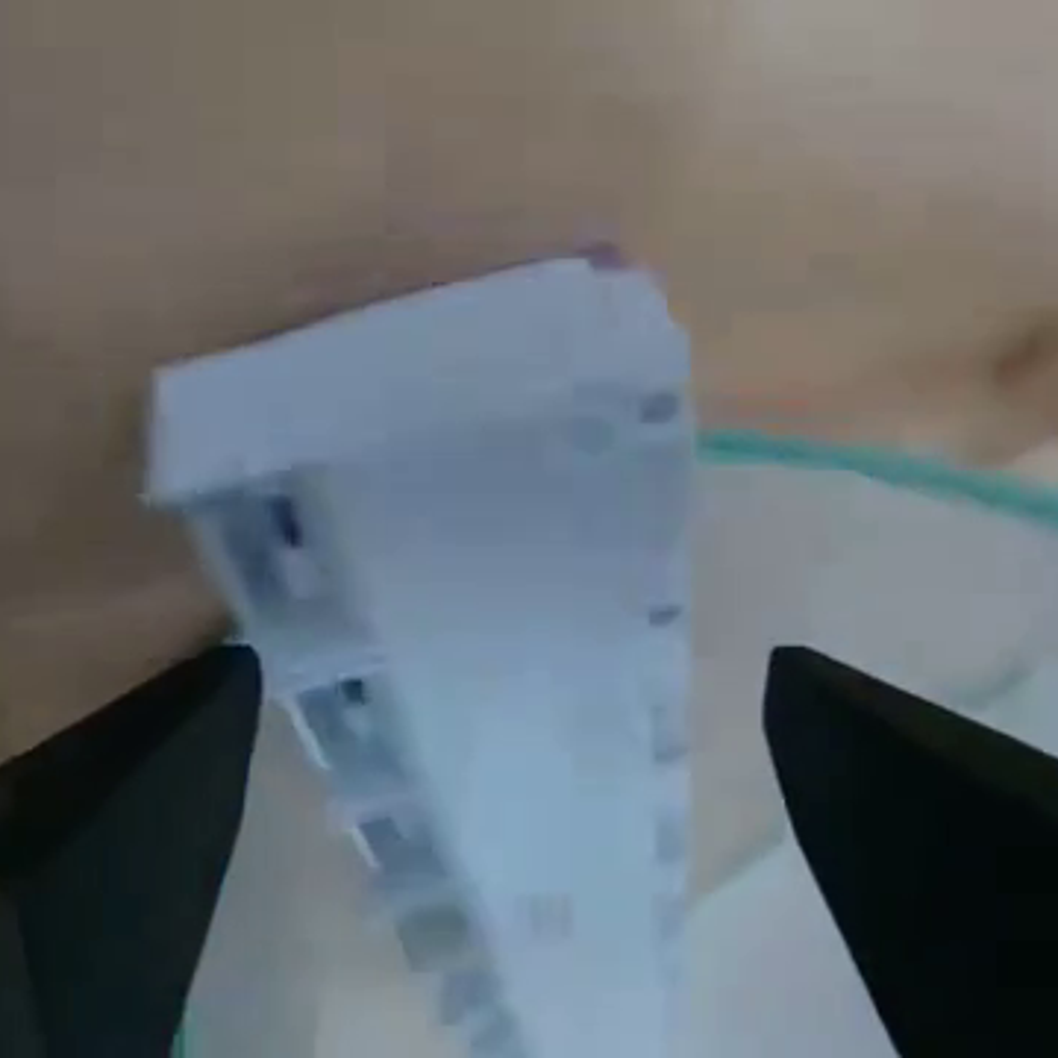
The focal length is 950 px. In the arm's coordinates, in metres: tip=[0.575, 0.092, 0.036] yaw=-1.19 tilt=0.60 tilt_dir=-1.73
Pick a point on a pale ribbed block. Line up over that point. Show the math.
Pale ribbed block: pixel (462, 559)
Going straight down, the gripper lands at: (365, 524)
Gap right in the picture ~ -0.001 m
Gap up in the picture ~ 0.012 m, ignoring height (the point only appears below the landing spot because of the viewpoint)
Picture right, in the arm's axes = (cos(yaw), sin(yaw)) = (cos(-1.19), sin(-1.19)) = (0.372, -0.928)
Picture up, in the arm's axes = (-sin(yaw), cos(yaw)) = (0.928, 0.372)
Move = gap right * picture right + gap up * picture up = -0.001 * (0.372, -0.928) + 0.012 * (0.928, 0.372) = (0.011, 0.005) m
Target = tip + move = (0.575, 0.092) + (0.011, 0.005) = (0.586, 0.097) m
Distance to move = sqrt(0.011**2 + 0.005**2) = 0.012 m
Already lined up (within 0.02 m)? 0.012 < 0.02, so yes
